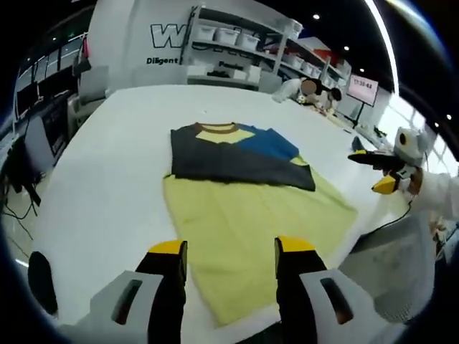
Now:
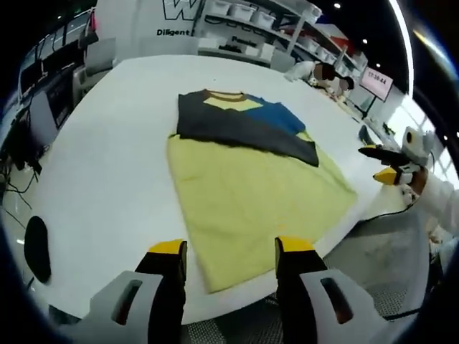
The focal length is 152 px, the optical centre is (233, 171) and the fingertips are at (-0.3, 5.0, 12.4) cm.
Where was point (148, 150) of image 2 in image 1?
[144, 189]
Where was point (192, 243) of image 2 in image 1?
[195, 282]
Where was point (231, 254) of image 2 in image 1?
[235, 290]
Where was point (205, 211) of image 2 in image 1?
[206, 250]
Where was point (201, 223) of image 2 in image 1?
[203, 264]
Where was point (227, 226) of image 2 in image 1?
[230, 263]
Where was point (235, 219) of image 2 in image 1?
[237, 255]
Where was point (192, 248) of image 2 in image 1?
[195, 286]
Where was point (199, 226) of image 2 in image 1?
[202, 267]
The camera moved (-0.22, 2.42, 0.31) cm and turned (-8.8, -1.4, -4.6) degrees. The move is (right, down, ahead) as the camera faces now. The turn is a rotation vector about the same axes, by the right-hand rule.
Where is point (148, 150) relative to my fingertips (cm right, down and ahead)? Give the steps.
In image 1: (144, 189)
Lens distortion: too large to triangulate
Depth ≈ 28.6 cm
Right of the camera ≈ -17.9 cm
Down from the camera ≈ -4.6 cm
Offset = (right, down, depth) − fingertips = (-17.9, -4.6, 28.6) − (-0.3, 5.0, 12.4) = (-17.6, -9.6, 16.2) cm
Between the fingers? no
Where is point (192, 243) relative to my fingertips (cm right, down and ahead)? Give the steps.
In image 1: (195, 282)
Lens distortion: too large to triangulate
Depth ≈ 17.1 cm
Right of the camera ≈ -5.1 cm
Down from the camera ≈ 8.9 cm
Offset = (right, down, depth) − fingertips = (-5.1, 8.9, 17.1) − (-0.3, 5.0, 12.4) = (-4.8, 3.9, 4.7) cm
Between the fingers? no
